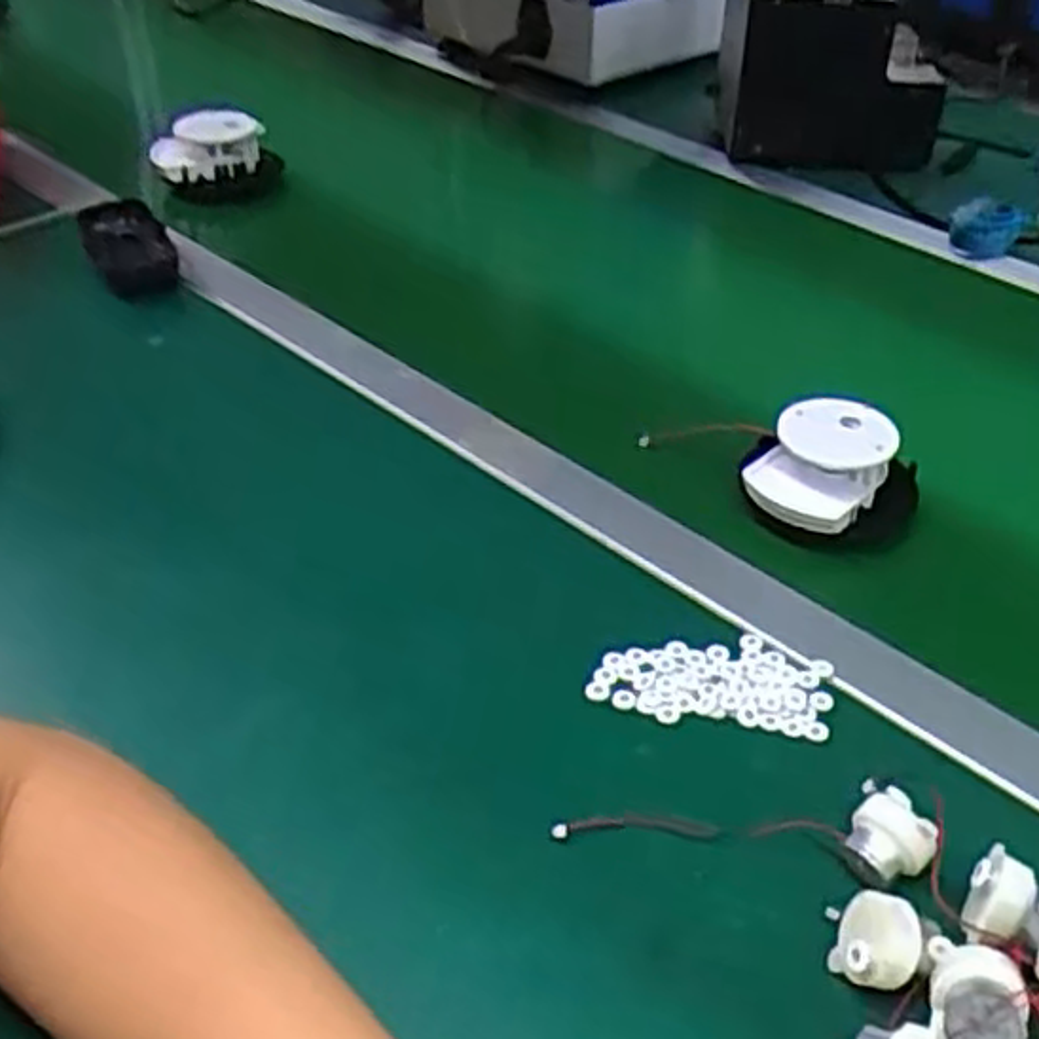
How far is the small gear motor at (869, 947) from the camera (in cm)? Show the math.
Edges: (893, 894), (865, 989)
Physical span ≈ 3.6 cm
Apparent span = √((893 - 865)² + (989 - 894)²) = 99 px
Focal length ≈ 1200 px
Distance from the camera = focal length · physical span / apparent span = 1200 · 3.6 / 99 = 43.6 cm
